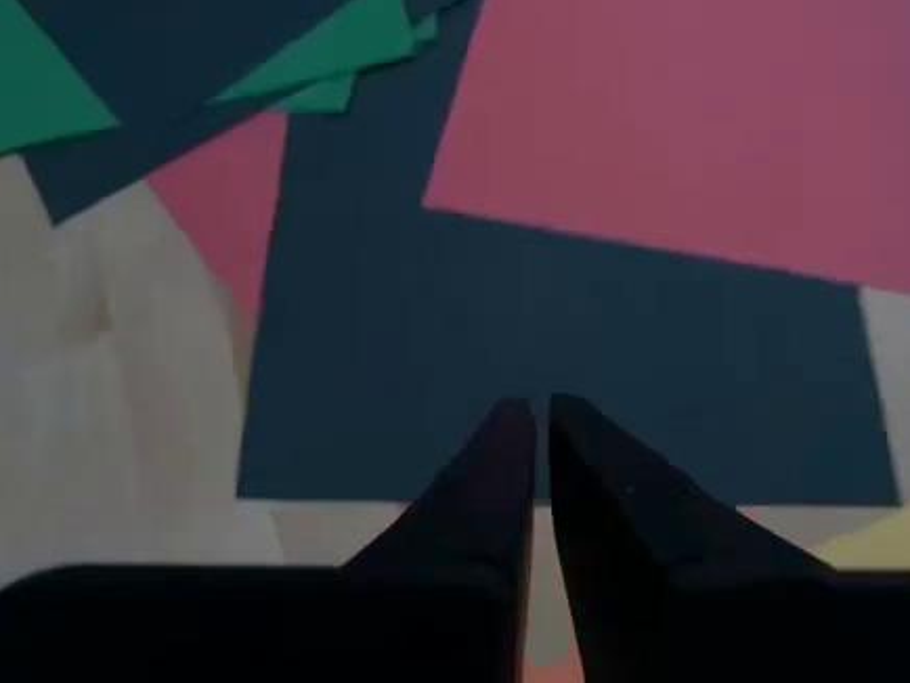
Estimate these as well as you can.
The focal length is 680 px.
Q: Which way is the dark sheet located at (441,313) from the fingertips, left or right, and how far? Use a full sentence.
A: The lateral shift required before the jaws line up with the dark sheet located at (441,313) is 2.1 cm left.
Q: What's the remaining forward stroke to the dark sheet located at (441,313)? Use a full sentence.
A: Depth-wise, along the approach, the dark sheet located at (441,313) lies in front of the fingers by 14.8 cm.
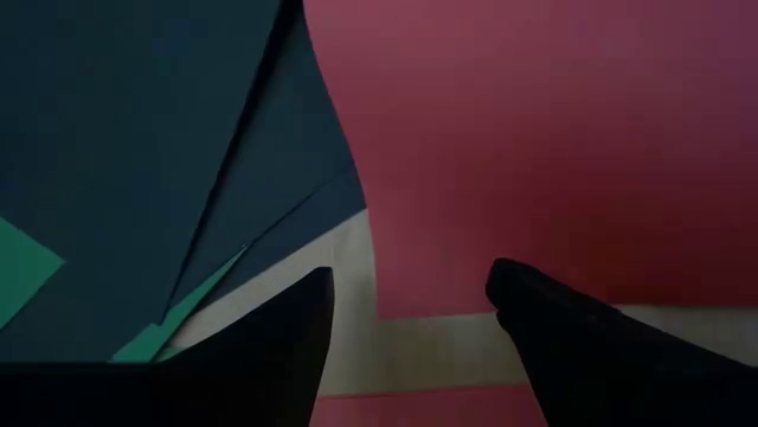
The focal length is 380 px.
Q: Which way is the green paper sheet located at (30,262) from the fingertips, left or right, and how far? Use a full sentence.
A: The lateral shift required before the jaws line up with the green paper sheet located at (30,262) is 18.1 cm left.
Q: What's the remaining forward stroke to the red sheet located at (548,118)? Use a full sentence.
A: Depth-wise, along the approach, the red sheet located at (548,118) lies in front of the fingers by 1.8 cm.
